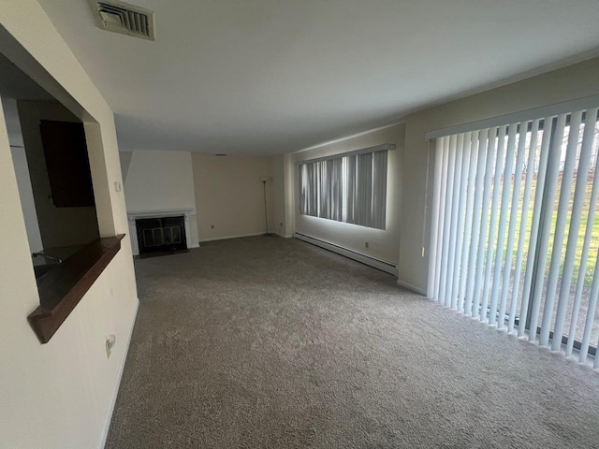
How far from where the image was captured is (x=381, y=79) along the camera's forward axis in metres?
1.96

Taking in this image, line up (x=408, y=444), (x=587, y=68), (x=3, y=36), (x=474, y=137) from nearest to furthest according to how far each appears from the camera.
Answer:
(x=3, y=36)
(x=408, y=444)
(x=587, y=68)
(x=474, y=137)

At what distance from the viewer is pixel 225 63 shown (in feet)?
5.43

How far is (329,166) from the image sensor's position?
4977mm

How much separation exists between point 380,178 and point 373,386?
2877 millimetres

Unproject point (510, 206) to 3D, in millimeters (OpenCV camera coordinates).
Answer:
(1827, -158, 2193)

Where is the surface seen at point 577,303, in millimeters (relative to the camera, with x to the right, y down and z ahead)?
(2047, 581, 1862)

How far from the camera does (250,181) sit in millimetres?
6863

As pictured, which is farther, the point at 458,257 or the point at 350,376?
the point at 458,257

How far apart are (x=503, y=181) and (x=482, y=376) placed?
5.21 feet

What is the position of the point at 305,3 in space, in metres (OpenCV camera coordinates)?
(0.03, -0.98, 1.13)

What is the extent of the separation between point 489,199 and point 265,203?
5.55 metres

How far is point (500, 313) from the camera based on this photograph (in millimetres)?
2344

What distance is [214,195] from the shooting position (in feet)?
21.2

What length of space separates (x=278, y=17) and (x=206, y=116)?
1.90 meters

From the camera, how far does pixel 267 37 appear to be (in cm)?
139

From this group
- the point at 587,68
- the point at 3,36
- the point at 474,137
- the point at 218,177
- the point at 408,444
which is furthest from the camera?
the point at 218,177

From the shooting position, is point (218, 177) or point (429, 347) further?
point (218, 177)

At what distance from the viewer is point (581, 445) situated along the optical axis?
133 centimetres

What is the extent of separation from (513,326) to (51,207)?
422 cm

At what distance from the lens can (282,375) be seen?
6.08ft

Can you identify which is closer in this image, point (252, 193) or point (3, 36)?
point (3, 36)

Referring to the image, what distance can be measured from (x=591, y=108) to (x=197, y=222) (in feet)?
21.2
